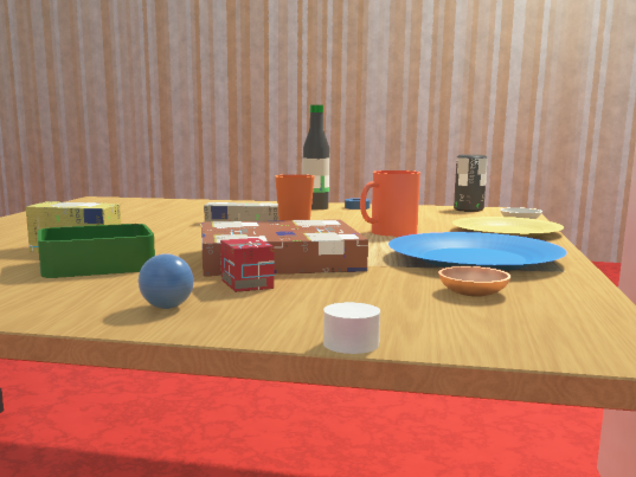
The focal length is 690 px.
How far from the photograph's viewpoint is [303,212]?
114.2 centimetres

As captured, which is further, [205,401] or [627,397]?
[205,401]

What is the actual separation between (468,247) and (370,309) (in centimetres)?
50.5

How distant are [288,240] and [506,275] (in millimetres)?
284

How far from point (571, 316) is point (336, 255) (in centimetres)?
31.8

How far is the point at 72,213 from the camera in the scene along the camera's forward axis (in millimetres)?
1050

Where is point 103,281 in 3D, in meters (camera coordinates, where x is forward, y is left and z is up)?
(0.890, 0.281, -0.056)

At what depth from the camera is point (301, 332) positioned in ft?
2.27

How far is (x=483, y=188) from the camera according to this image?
1555 mm

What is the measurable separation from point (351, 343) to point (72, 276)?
1.510 feet

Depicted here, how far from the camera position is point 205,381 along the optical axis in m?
2.21

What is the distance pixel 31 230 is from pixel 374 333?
0.67 metres

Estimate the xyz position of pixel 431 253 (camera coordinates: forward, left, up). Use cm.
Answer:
(106.7, -17.3, -2.4)

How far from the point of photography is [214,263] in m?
0.92

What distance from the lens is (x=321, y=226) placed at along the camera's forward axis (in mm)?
1056

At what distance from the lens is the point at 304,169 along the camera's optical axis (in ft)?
5.13

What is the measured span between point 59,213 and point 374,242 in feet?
1.69

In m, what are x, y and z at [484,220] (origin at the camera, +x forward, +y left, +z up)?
(1.359, -0.321, 0.033)

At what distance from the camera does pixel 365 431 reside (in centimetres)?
188.3
